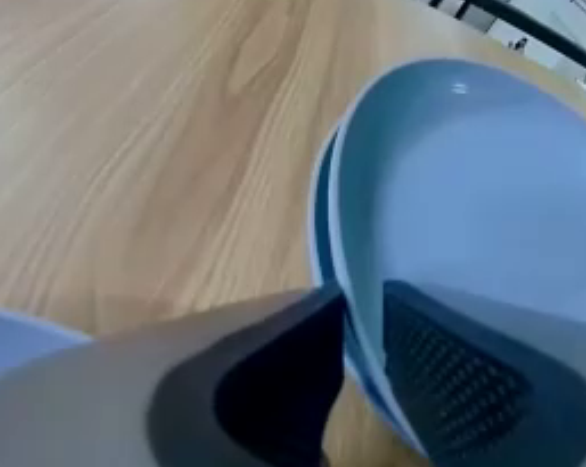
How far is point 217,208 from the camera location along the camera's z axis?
0.574 ft

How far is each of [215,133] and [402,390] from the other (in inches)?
6.19

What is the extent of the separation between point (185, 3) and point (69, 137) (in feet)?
0.512

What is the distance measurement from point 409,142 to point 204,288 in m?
0.124

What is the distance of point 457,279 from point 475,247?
0.021 meters

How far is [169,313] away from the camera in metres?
0.149

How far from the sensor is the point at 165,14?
8.83 inches

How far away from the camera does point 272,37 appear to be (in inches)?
9.71

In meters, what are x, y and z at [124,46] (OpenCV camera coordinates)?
(-0.119, -0.116, 0.200)

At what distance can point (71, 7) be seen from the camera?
20.0cm

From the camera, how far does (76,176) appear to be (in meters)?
0.159

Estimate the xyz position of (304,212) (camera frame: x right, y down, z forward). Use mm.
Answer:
(6, -11, 187)

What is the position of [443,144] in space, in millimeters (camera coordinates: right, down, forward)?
(85, -47, 179)

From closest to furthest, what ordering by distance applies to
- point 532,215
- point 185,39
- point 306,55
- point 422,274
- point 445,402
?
point 445,402 < point 422,274 < point 532,215 < point 185,39 < point 306,55

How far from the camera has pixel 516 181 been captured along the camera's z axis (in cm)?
18.4

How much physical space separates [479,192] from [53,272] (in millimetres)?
212

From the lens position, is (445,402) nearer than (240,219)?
Yes

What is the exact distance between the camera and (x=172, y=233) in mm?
163

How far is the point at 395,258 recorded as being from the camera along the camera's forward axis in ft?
0.511

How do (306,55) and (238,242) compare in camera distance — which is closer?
(238,242)

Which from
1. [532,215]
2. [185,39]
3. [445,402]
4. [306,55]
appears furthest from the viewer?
[306,55]

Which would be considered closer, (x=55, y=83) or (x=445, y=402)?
(x=445, y=402)

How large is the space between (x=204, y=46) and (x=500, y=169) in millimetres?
219
